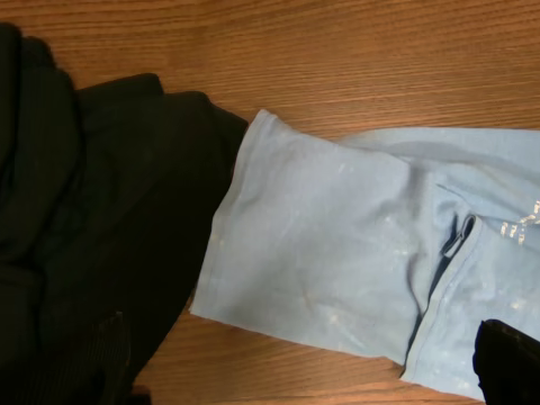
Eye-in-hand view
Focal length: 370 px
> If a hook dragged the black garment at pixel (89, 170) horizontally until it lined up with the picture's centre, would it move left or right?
Right
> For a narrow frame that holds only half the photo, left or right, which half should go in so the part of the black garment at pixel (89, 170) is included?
Left
